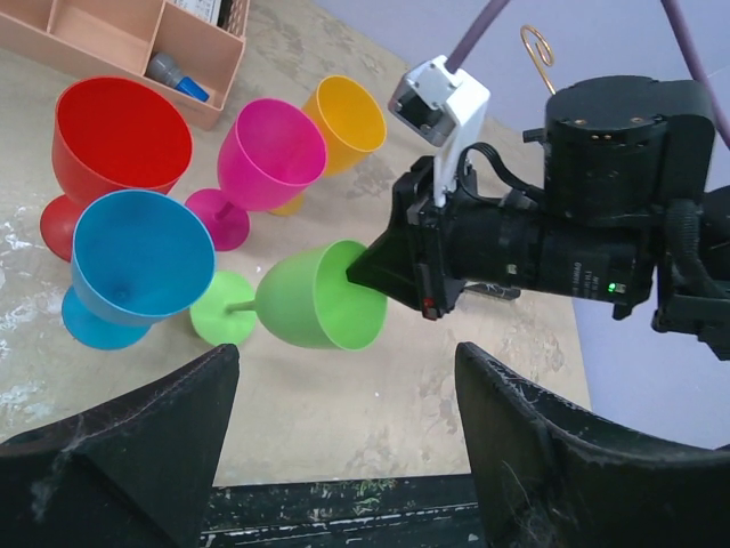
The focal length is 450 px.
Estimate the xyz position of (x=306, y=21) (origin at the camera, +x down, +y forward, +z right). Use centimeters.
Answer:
(-40.0, 68.5, -10.0)

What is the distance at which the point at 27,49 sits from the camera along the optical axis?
1.358 feet

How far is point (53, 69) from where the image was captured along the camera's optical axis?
0.434 m

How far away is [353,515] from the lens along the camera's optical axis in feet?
1.613

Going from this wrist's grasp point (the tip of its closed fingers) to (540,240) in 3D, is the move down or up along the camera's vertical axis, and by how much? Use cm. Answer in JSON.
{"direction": "up", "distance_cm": 4.6}

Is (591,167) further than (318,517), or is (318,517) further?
(318,517)

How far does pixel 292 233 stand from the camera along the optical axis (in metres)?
0.551

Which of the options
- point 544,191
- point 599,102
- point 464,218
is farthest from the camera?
point 464,218

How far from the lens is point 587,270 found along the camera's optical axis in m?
0.240

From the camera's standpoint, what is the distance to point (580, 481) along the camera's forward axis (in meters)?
0.063

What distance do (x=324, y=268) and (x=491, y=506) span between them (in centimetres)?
25.7

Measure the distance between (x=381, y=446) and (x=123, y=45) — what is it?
532 millimetres

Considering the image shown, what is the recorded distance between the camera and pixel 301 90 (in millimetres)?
635

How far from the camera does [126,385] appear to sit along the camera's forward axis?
0.393 m

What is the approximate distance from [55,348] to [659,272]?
1.451 feet

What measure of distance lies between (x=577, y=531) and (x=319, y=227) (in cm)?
53.5

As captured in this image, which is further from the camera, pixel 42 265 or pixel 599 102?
pixel 42 265

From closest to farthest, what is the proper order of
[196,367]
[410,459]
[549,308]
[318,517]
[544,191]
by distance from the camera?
[196,367]
[544,191]
[318,517]
[410,459]
[549,308]

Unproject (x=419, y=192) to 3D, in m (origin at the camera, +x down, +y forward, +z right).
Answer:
(-0.053, 0.274, 0.030)

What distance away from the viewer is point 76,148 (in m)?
0.308

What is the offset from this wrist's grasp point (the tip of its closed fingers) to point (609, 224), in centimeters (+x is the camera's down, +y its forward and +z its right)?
(-5.1, 6.8, 12.5)

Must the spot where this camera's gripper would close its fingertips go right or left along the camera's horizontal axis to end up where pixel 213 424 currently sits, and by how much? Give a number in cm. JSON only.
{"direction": "left", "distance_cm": 3.5}

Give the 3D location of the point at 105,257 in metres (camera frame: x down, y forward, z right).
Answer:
(-0.015, 0.324, -0.196)

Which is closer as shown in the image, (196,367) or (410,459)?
(196,367)

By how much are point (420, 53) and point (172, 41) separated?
0.483 m

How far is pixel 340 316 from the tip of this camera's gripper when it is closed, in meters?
0.210

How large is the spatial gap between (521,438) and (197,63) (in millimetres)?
541
